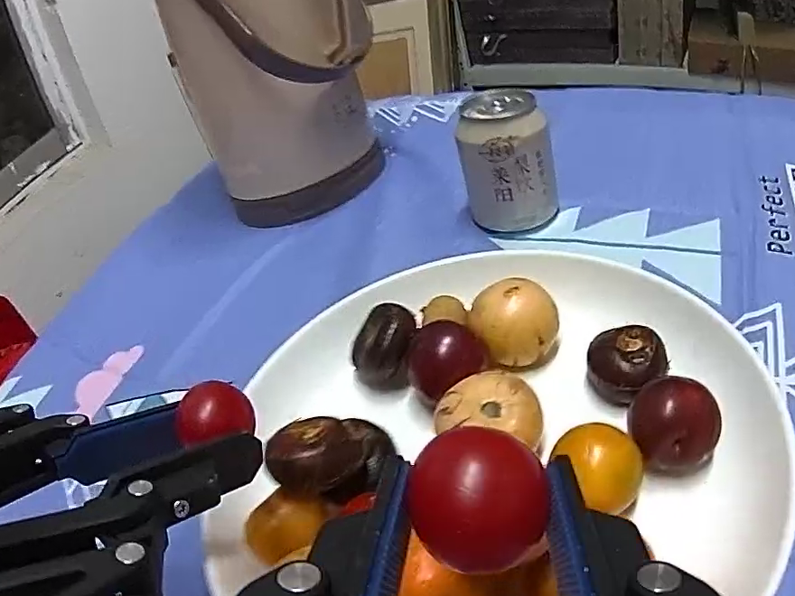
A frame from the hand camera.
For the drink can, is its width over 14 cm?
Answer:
No.
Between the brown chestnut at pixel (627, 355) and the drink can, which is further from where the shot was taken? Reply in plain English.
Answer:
In terms of distance to the camera, between the drink can and the brown chestnut at pixel (627, 355) the larger belongs to the drink can.
